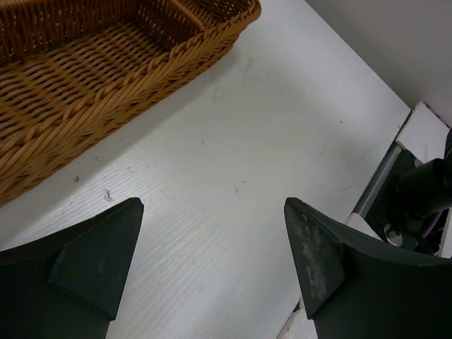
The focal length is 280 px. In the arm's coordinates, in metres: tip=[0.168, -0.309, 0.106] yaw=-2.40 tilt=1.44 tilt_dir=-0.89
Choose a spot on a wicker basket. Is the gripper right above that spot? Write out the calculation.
Wicker basket: at (87, 63)
Where the gripper would land: (166, 249)
Gap right in the image ≈ -0.098 m
Gap up in the image ≈ 0.163 m
Image right, in the arm's axes = (cos(yaw), sin(yaw)) = (cos(-2.40), sin(-2.40)) = (-0.737, -0.675)
Image up, in the arm's axes = (-sin(yaw), cos(yaw)) = (0.675, -0.737)
Move = gap right * image right + gap up * image up = -0.098 * (-0.737, -0.675) + 0.163 * (0.675, -0.737) = (0.182, -0.054) m
New position = tip + move = (0.168, -0.309) + (0.182, -0.054) = (0.350, -0.363) m
Length of the move = sqrt(0.182^2 + (-0.054)^2) = 0.190 m
Lined up (within 0.02 m)? 0.190 >= 0.02, so no
